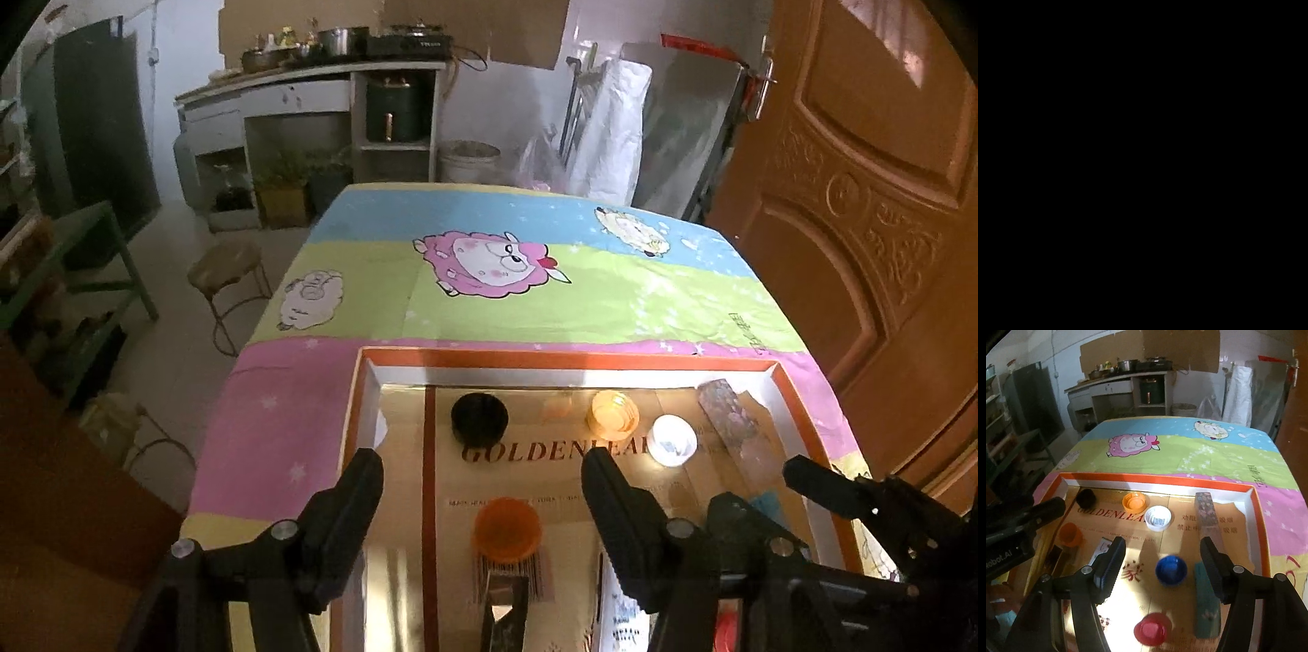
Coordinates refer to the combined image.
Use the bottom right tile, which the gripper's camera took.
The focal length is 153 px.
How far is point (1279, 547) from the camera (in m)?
0.152
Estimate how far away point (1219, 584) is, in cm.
7.0
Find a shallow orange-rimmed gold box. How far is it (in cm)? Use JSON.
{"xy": [1157, 479], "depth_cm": 19.5}
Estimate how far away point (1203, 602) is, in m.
0.113
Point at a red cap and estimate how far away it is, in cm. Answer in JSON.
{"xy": [1153, 628], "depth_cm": 10.1}
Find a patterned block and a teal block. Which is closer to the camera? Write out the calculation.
Patterned block: pixel (1207, 514), depth ≈ 16.4 cm
Teal block: pixel (1205, 605), depth ≈ 11.1 cm
Depths: 11.1 < 16.4
Closer: teal block
